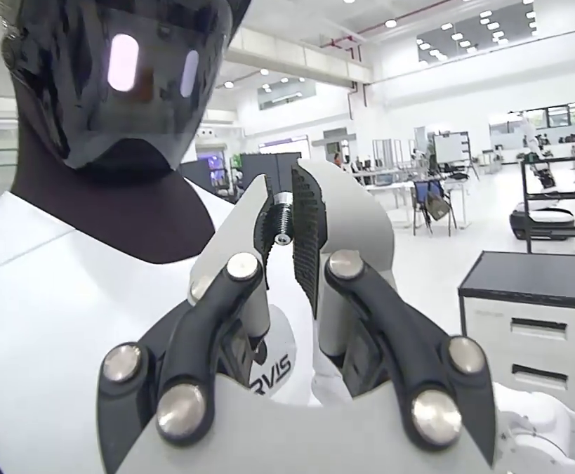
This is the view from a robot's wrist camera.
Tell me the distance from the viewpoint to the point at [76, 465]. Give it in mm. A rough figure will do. 199
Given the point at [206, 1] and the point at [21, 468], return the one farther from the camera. point at [206, 1]
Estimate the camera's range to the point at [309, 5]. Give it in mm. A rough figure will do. 5291
